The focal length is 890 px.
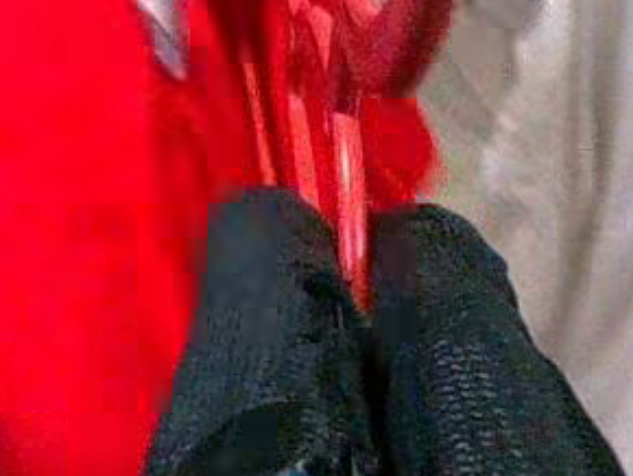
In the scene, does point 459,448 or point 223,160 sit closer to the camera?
point 459,448

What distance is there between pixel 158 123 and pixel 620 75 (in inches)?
22.57

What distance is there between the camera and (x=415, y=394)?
0.07 m

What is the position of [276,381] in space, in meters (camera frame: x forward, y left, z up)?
(0.064, 0.003, -0.010)

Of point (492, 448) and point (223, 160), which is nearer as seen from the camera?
point (492, 448)

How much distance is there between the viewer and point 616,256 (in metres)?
0.70

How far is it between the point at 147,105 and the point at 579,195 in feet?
1.90

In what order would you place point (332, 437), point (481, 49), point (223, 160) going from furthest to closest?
1. point (481, 49)
2. point (223, 160)
3. point (332, 437)

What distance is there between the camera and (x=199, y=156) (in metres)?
0.18

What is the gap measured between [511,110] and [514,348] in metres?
0.63

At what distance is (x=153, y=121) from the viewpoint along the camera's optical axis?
0.590ft

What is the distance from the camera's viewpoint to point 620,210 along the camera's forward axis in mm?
683

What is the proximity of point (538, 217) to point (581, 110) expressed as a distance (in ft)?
0.33

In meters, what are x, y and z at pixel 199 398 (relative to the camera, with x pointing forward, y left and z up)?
(0.066, 0.009, -0.012)

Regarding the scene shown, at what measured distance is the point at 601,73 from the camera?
68.3 cm

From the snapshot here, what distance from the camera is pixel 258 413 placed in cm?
6.3

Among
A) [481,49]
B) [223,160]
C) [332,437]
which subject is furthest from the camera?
[481,49]

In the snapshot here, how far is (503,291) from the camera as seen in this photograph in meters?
0.08

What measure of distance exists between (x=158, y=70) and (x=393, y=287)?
0.12 meters

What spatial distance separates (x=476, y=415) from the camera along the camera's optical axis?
64 millimetres

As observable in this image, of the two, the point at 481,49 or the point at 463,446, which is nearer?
the point at 463,446

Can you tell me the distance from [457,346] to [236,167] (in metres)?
0.12

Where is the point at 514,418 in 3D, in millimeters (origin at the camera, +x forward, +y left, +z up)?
(64, -14, -12)
